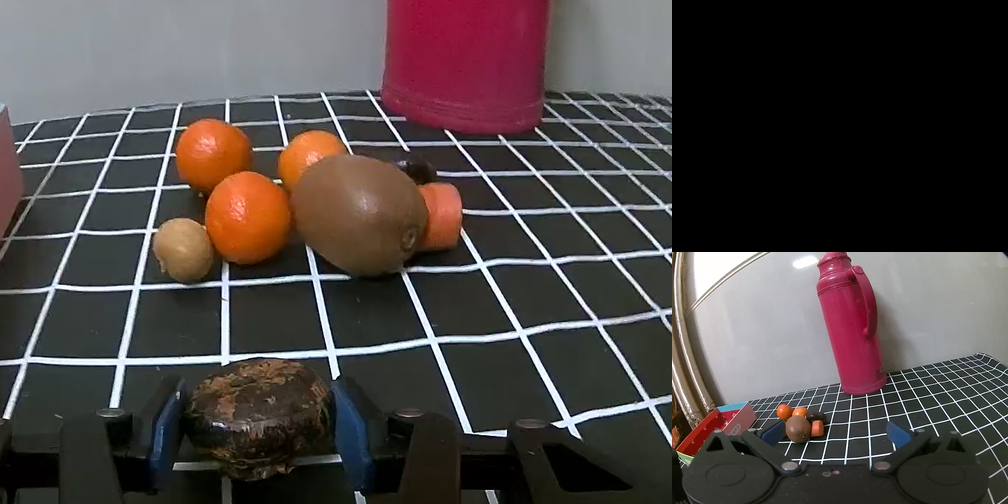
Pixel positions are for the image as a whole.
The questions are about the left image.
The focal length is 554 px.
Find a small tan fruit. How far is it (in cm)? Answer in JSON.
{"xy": [184, 251], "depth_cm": 23.2}
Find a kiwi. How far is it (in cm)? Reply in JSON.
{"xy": [360, 215], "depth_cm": 22.0}
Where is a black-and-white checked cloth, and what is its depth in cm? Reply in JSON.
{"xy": [557, 336], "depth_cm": 20.1}
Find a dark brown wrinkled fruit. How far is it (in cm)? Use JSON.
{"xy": [256, 424], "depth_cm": 12.9}
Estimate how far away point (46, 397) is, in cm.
18.7
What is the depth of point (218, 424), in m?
0.130
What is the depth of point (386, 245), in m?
0.222
